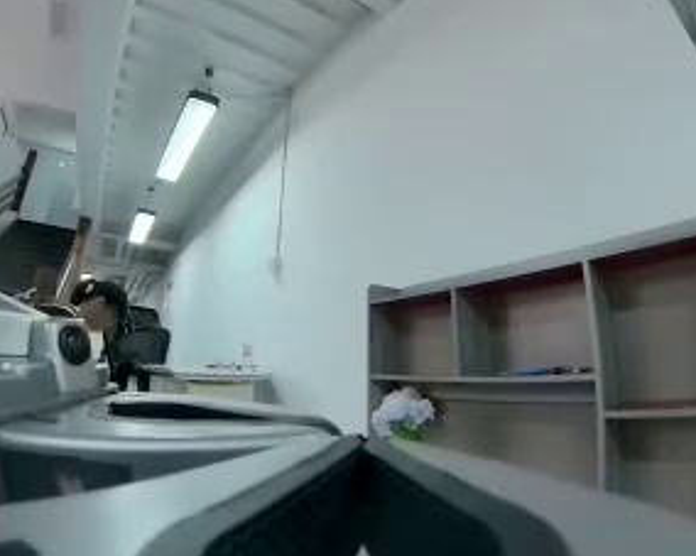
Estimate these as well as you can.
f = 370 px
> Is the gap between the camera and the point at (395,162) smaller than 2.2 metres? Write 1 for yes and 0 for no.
1
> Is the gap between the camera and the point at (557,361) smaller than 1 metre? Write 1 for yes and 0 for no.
1
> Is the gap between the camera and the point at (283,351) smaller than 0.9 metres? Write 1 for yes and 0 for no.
0
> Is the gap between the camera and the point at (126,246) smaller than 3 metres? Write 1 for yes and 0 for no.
0
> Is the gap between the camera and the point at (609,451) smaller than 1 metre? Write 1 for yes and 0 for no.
1
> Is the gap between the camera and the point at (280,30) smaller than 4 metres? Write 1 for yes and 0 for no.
1
